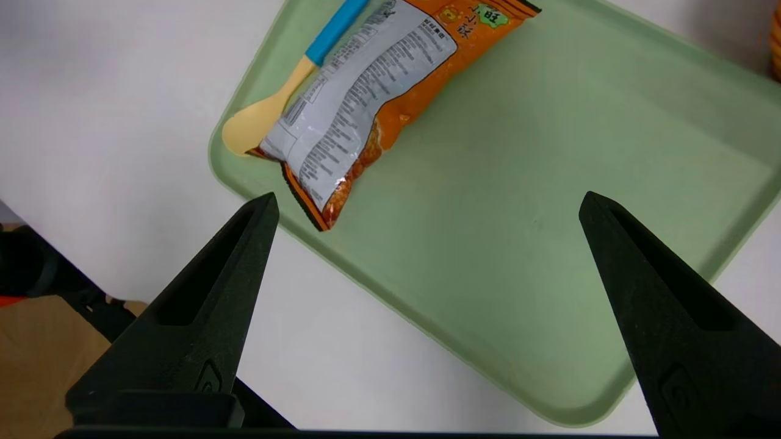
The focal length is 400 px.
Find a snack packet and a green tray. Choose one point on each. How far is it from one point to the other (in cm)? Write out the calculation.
Snack packet: at (421, 38), depth ≈ 25.7 cm
Green tray: at (595, 107), depth ≈ 28.0 cm
Offset across the image ≈ 13.0 cm
Depth offset = 28.0 - 25.7 = 2.3 cm
Distance = √(offset across the image² + depth offset²) = √(13.0² + 2.3²) = 13.2 cm
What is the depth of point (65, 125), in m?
0.40
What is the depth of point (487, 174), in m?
0.30
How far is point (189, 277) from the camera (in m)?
0.08
